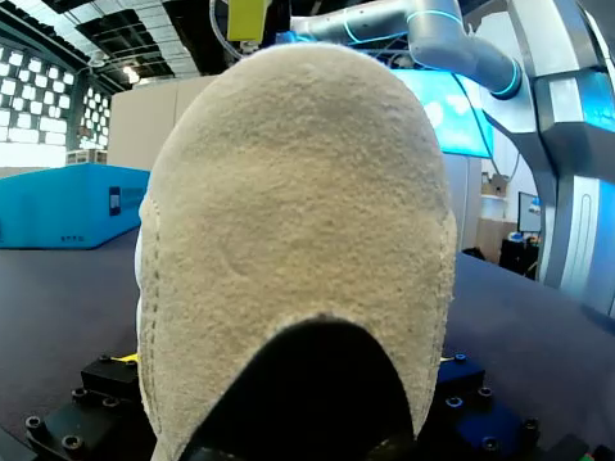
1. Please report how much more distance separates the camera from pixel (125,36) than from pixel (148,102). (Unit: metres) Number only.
1.37
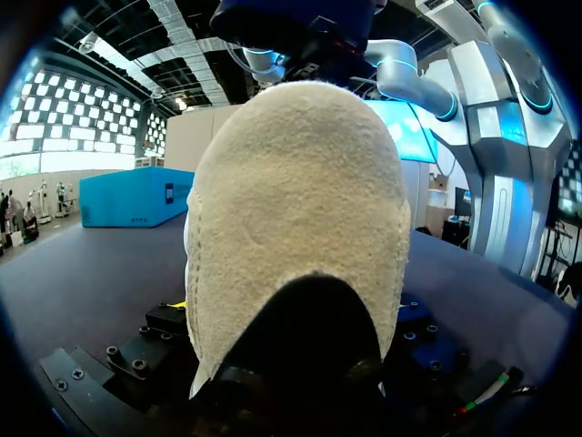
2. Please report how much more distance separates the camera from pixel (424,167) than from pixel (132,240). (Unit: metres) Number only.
2.00
